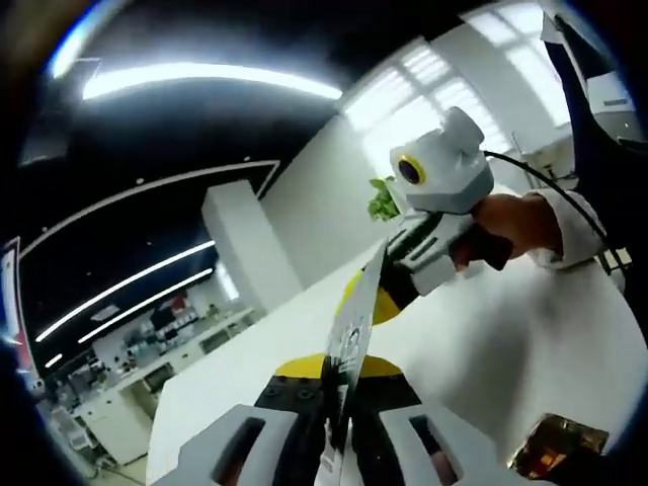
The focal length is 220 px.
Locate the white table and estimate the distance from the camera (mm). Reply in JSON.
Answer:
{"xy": [506, 344], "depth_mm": 127}

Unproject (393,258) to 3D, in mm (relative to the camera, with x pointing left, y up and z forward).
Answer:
(-50, -2, 177)

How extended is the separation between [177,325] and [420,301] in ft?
16.485

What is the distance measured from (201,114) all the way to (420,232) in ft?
7.938

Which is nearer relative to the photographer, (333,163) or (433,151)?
(433,151)

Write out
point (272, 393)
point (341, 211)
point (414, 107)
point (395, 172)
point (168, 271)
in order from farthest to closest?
point (168, 271) > point (341, 211) > point (414, 107) > point (395, 172) > point (272, 393)

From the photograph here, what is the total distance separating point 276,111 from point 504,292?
9.270ft

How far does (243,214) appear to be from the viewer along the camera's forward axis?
9.377ft

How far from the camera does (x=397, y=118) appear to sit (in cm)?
214.2

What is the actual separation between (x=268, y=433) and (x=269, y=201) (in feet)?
14.154

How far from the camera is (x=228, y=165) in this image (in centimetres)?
253.2

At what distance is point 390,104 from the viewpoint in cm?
210.9

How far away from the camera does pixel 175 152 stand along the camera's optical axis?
1.710 m

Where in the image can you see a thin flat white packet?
[349,326]

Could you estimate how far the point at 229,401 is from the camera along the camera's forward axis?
0.911ft

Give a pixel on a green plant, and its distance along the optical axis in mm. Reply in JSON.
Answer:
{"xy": [383, 200], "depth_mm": 1116}

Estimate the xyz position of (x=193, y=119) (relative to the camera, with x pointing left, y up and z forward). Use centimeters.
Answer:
(143.3, 139.3, 150.9)

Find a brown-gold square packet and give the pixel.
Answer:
[560,448]

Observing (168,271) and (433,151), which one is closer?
(433,151)

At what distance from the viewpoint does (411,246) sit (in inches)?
6.96

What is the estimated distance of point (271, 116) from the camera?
2.188 metres
